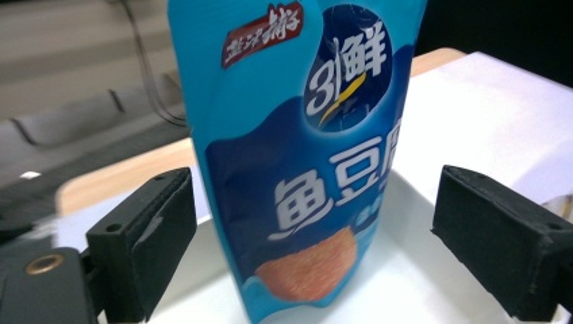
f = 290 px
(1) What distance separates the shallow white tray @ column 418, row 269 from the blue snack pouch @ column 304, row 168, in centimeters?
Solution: About 20.2 cm
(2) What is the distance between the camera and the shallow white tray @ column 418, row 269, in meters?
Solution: About 0.281 m
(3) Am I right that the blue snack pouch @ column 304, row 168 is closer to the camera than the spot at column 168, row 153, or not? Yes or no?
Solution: Yes
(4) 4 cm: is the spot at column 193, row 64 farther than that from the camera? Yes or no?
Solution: Yes
